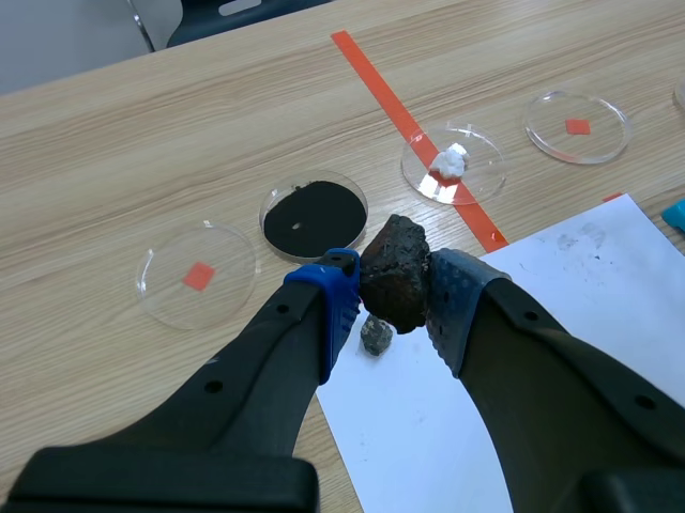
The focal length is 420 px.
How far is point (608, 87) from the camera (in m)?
0.417
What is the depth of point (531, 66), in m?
0.436
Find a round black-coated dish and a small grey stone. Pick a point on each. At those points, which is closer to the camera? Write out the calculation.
Round black-coated dish: pixel (314, 219), depth ≈ 34.4 cm
Small grey stone: pixel (375, 336), depth ≈ 28.0 cm
Depths: 28.0 < 34.4
Closer: small grey stone
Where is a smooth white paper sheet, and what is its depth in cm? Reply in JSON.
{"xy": [599, 294], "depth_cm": 30.6}
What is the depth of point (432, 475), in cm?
25.1
